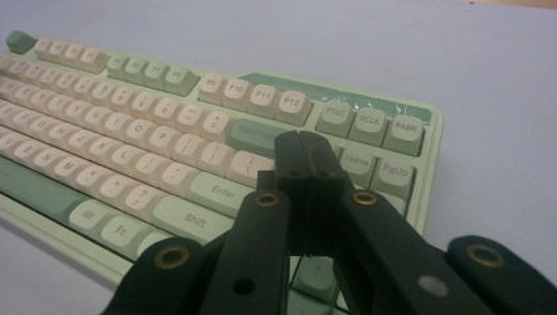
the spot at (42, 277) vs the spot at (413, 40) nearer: the spot at (42, 277)
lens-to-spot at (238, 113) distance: 179mm
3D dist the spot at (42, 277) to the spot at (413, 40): 322mm
